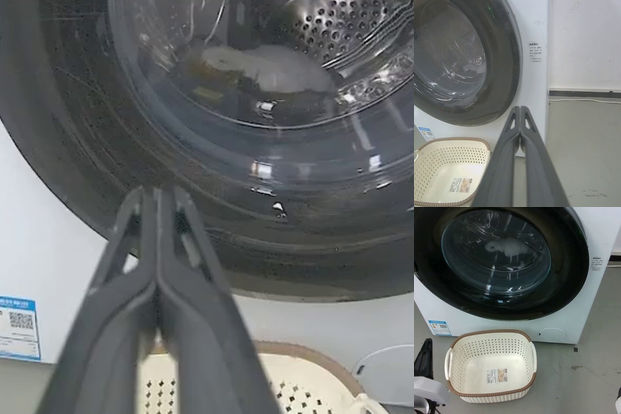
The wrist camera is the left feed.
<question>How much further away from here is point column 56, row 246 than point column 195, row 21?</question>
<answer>104 millimetres</answer>
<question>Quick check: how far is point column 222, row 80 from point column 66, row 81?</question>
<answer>135 millimetres</answer>
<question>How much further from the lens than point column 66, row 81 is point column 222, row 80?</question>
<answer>63 millimetres</answer>
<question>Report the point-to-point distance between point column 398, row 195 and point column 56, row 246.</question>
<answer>317 millimetres</answer>
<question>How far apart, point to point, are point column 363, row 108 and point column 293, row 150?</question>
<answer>69 millimetres</answer>
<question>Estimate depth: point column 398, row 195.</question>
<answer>431 millimetres</answer>
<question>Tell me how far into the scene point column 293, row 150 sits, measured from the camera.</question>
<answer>465 millimetres</answer>
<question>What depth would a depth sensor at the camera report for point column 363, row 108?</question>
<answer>454 millimetres</answer>
